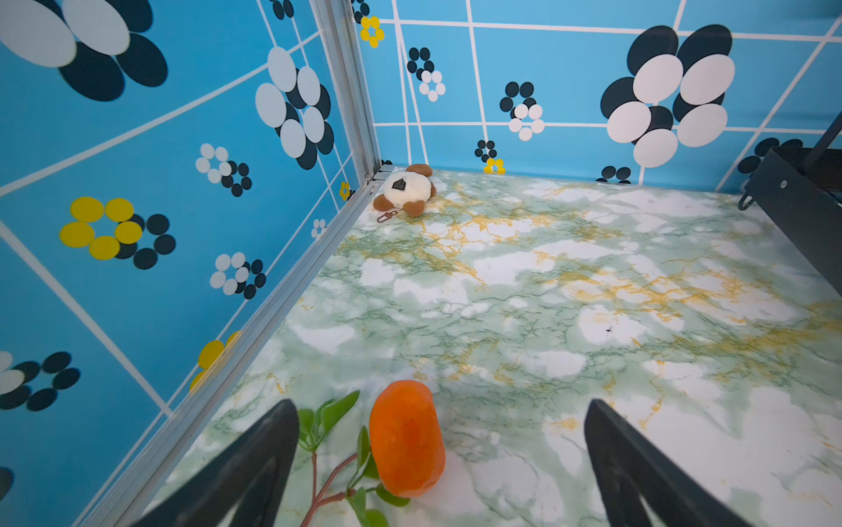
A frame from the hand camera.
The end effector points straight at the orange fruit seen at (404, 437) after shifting 2 cm to the left and 9 cm down.
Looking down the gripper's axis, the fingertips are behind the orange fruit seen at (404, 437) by 5 cm.
